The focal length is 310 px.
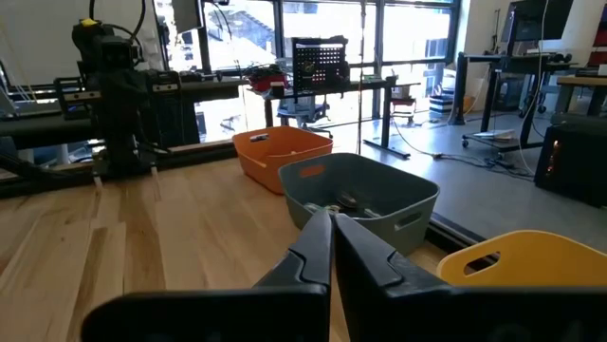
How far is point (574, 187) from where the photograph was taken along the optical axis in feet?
7.392

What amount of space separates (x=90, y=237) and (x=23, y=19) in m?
2.814

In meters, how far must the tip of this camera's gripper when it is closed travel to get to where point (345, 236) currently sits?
0.025

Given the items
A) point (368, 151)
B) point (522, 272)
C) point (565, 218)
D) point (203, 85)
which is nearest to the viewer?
point (522, 272)

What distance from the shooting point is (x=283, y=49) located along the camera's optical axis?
143.96 inches

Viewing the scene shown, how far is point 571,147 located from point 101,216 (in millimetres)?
2853

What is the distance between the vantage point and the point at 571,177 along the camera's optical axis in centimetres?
225.6

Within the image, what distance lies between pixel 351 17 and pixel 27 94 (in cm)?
342.1

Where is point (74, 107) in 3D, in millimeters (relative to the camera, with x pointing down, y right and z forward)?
(-98, -364, 471)

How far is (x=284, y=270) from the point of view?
6.4cm

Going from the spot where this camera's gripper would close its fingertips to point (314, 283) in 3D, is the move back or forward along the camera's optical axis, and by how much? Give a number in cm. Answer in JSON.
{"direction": "back", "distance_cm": 5.1}

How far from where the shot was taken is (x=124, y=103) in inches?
18.76

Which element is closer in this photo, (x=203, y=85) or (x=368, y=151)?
(x=203, y=85)

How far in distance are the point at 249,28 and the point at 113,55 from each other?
3.303 meters

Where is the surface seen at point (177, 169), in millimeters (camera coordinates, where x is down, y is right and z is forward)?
(-4, -300, 699)

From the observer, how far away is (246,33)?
3.450 meters

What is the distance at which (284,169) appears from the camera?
0.463 m

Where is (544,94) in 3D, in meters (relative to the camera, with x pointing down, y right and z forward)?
(-0.837, 2.573, 3.338)

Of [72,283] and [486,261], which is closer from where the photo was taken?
[486,261]

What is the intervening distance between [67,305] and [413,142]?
369.5cm

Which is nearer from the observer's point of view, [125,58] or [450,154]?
[125,58]

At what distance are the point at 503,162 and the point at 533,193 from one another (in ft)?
2.048

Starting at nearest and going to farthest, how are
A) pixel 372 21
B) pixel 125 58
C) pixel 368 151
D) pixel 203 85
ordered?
1. pixel 125 58
2. pixel 203 85
3. pixel 368 151
4. pixel 372 21

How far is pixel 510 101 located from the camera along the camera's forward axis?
414.9cm

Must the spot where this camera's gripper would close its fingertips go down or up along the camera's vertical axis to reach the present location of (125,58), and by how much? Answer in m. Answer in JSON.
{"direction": "up", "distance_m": 0.206}

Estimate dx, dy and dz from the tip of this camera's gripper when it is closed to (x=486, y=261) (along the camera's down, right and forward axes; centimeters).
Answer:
(6.7, 15.7, 18.2)

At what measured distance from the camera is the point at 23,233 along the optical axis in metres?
0.459
